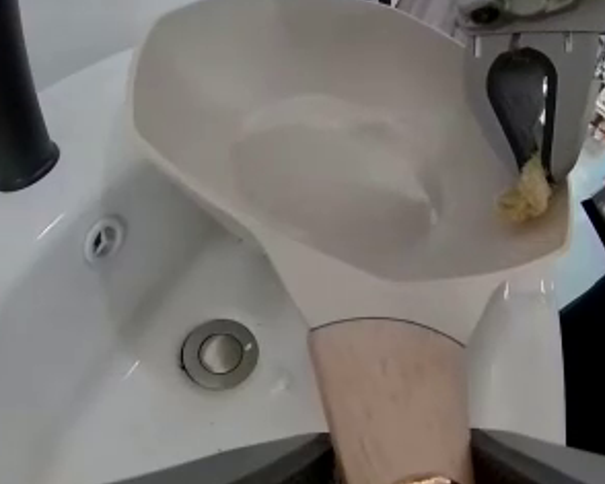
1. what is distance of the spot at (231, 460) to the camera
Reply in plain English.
The spot at (231, 460) lies at roughly 6.7cm from the camera.
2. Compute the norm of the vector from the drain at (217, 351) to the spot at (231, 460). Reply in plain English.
The Euclidean distance from the drain at (217, 351) to the spot at (231, 460) measures 19.1cm.
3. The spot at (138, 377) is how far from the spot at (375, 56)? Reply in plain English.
The real-world distance between the spot at (375, 56) and the spot at (138, 377) is approximately 35.0cm.
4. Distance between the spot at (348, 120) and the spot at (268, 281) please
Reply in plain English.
The spot at (348, 120) and the spot at (268, 281) are 16.8cm apart.
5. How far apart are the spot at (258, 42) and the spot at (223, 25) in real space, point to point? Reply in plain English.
The segment joining the spot at (258, 42) and the spot at (223, 25) has a length of 3.7cm.
